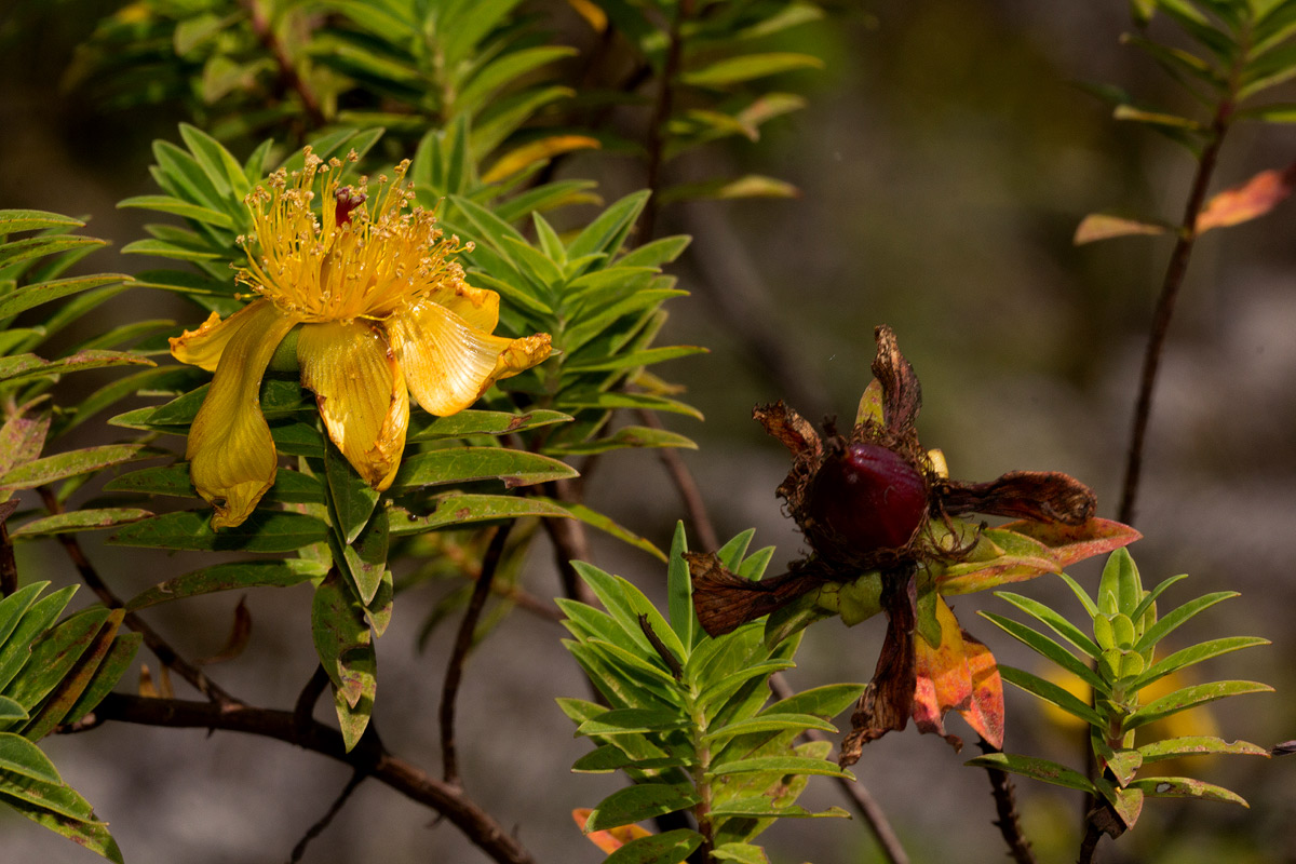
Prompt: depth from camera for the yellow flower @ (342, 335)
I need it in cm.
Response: 19.0 cm.

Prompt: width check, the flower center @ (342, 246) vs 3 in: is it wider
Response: No.

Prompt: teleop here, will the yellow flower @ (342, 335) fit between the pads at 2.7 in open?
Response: Yes.

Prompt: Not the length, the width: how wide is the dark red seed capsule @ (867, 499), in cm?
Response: 1.4 cm.

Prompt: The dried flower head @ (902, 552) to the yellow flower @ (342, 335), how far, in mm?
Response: 73 mm.

